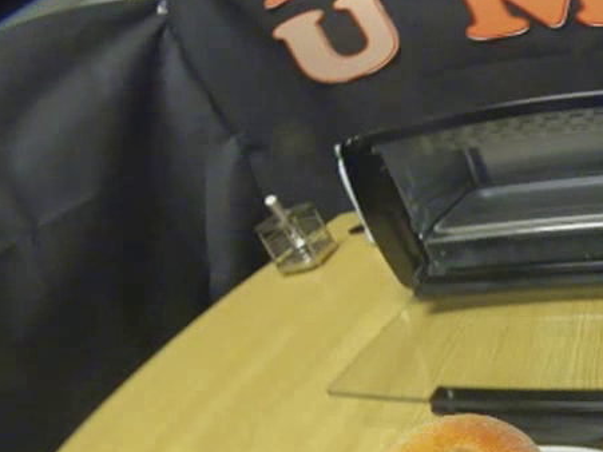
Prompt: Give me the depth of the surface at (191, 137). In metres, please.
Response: 1.097 metres.

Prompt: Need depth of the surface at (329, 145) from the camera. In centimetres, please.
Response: 99.3 centimetres.

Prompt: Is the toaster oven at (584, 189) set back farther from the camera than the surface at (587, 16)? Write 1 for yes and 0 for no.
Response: 0

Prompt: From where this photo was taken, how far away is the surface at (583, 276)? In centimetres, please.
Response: 28.5 centimetres.

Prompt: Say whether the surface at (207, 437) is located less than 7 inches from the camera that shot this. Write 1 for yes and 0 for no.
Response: 0

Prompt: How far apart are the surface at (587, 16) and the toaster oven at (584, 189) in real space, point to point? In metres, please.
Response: 0.441 metres.

